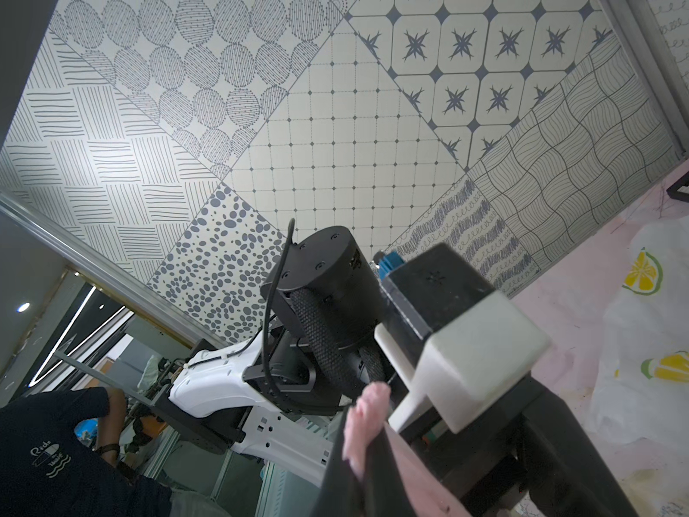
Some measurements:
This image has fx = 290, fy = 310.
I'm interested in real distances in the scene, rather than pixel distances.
<question>What's the spatial distance between the spot at pixel (671, 160) and the spot at pixel (220, 254)? No need to be exact.</question>
<answer>37 inches</answer>
<question>how far the spot at pixel (110, 227) from the spot at pixel (54, 43)
No need to be exact.</question>
<answer>12 inches</answer>
<question>Say the depth of the spot at pixel (54, 43). No need to be exact.</question>
<answer>19 inches</answer>
